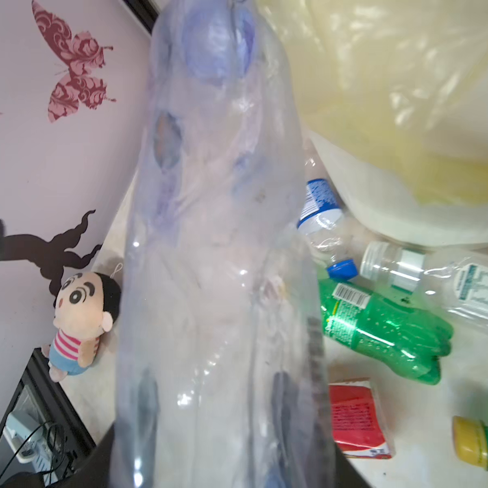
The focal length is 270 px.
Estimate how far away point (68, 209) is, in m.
0.59
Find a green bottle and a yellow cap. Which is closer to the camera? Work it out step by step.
Green bottle: at (398, 334), depth ~ 24.6 cm
Yellow cap: at (471, 448), depth ~ 21.3 cm
Depths: 21.3 < 24.6
Closer: yellow cap
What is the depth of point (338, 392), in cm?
26.2
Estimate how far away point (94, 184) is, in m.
0.62
